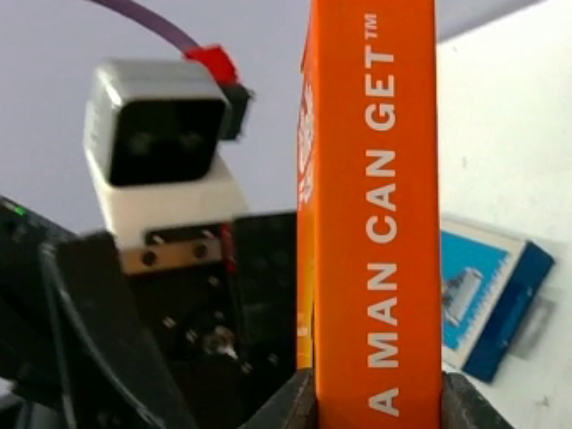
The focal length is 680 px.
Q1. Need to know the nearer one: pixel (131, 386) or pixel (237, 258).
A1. Pixel (131, 386)

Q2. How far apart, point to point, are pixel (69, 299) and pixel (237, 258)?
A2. Approximately 69 mm

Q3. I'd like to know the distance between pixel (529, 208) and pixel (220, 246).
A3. Approximately 376 mm

